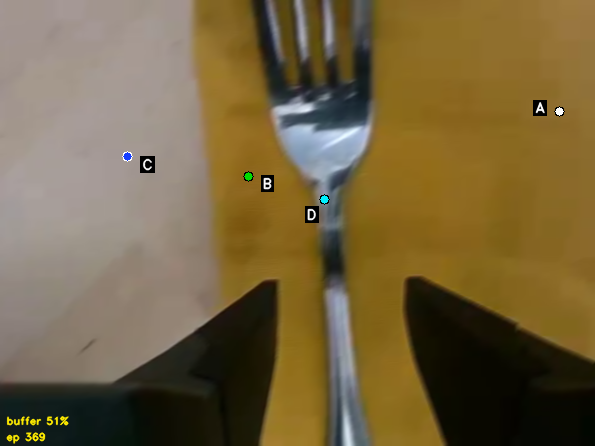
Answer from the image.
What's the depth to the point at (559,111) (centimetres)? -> ~10.1 centimeters.
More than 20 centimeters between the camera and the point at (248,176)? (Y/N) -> N.
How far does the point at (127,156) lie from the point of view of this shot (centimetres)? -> ~11.7 centimeters.
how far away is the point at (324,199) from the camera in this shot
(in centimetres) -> ~11.1 centimeters.
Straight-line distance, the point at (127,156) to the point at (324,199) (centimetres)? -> ~5.8 centimeters.
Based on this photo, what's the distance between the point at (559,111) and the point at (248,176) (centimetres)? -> ~8.3 centimeters.
